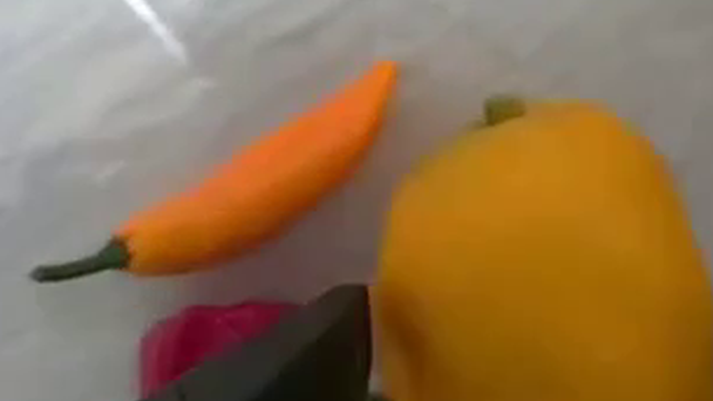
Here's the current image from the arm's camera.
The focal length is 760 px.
- How far does the yellow lemon-like fruit at <552, 324> lie from the point of view of this shot (centimetres)? Just the number.
= 9.2
- Judging from the image, how far is the point at <686, 15> from the orange carrot stick at <233, 195> (centimetres)? Just the number.
= 9.5
- Is the point at <704, 172> farther from the camera than the orange carrot stick at <233, 195>? (Y/N)
= Y
- How far is the yellow lemon-like fruit at <552, 324> located from the point at <704, 172> (centimetres)? Just the number.
= 8.1
- Which lies at a shorter distance from the camera: the point at <334, 376> or the point at <385, 10>?
= point at <334, 376>
- What is the direct line distance between the point at <467, 141> and the point at <632, 280> (centimetres)? Just the number.
= 3.1
- Am I right that the point at <467, 141> is closer to the camera than the point at <686, 15>, or not? (Y/N)
= Y
